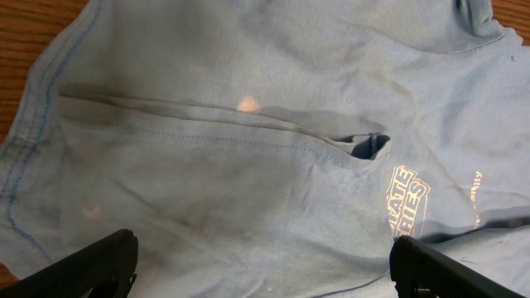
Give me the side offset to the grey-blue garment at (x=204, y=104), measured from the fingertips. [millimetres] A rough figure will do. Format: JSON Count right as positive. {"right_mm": -34}
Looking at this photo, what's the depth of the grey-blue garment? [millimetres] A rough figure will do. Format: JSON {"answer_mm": 152}
